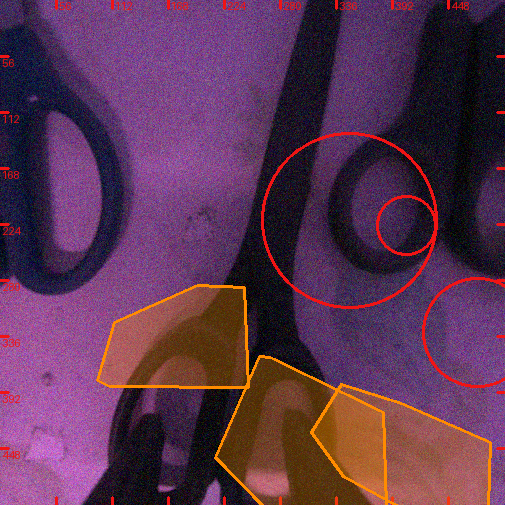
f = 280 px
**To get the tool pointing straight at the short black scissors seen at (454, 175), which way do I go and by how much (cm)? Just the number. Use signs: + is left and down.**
[-6.7, -7.2]

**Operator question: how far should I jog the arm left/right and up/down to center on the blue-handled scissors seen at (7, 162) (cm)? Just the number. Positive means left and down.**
[5.9, -7.5]

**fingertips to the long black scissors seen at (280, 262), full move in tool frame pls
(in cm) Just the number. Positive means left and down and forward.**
[-2.0, -4.9, 1.4]

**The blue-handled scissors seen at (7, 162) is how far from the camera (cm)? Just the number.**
8.0

